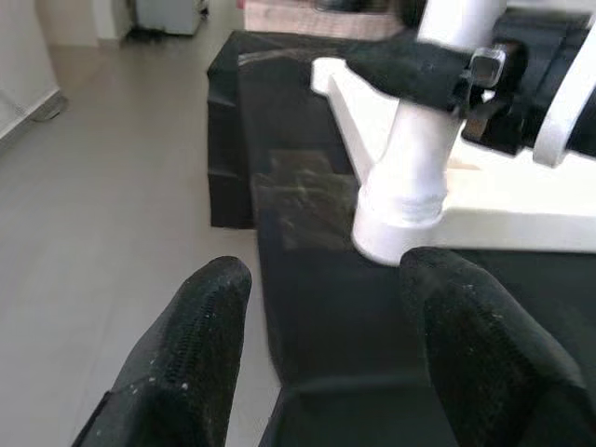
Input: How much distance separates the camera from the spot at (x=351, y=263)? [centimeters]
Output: It's 24.8 centimeters away.
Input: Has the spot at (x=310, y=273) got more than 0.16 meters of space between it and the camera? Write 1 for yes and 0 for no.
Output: 1
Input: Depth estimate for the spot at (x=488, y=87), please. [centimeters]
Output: The camera is 14.8 centimeters from the spot at (x=488, y=87).
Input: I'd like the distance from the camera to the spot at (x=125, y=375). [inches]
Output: About 2.4 inches.
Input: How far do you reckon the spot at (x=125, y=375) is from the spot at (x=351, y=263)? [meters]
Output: ~0.197 meters
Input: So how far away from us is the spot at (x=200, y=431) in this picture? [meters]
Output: It's about 0.062 meters away.
